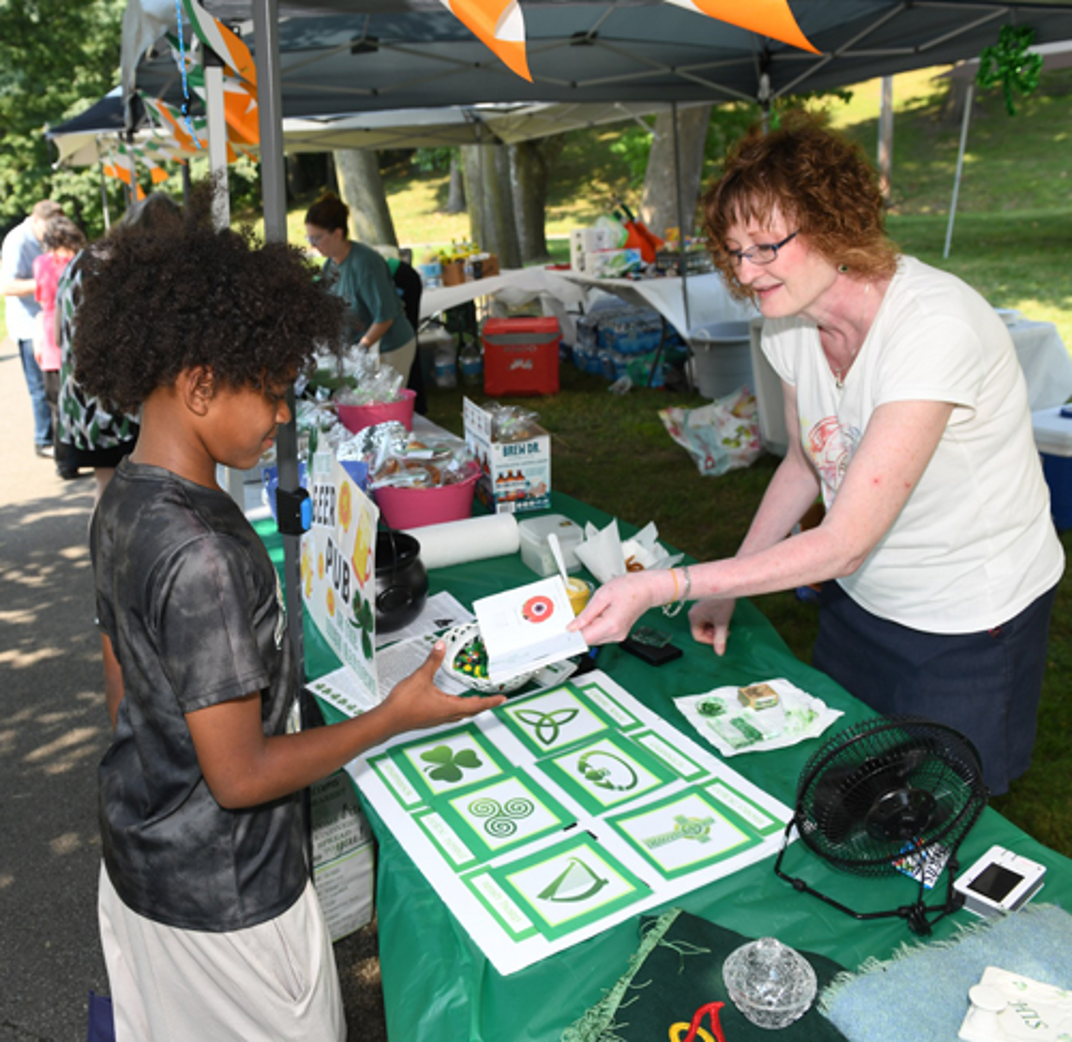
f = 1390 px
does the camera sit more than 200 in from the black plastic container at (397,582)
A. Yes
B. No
B.
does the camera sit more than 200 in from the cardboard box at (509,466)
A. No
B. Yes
A.
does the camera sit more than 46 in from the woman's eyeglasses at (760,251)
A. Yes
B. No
A.
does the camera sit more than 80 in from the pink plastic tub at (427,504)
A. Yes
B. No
A.
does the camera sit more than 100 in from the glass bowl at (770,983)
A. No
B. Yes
A.
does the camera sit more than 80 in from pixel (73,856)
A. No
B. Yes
B.
